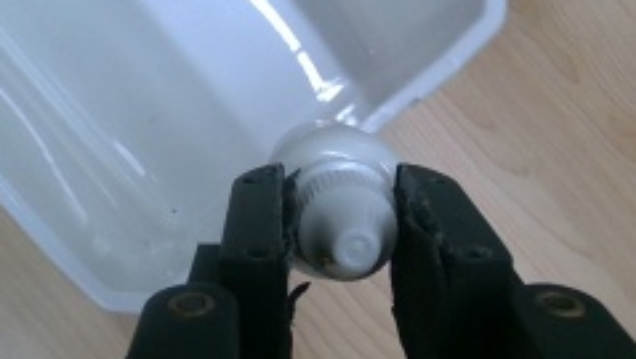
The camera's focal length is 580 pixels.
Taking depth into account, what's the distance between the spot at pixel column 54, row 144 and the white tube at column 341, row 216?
248 millimeters
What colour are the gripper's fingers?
The gripper's fingers are black.
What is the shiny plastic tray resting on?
The tray is resting on a surface with a light wood grain.
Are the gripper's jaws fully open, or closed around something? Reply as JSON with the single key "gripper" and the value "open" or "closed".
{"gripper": "closed"}
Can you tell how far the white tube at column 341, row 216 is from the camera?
96 millimeters
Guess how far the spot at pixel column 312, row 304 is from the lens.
323 millimeters
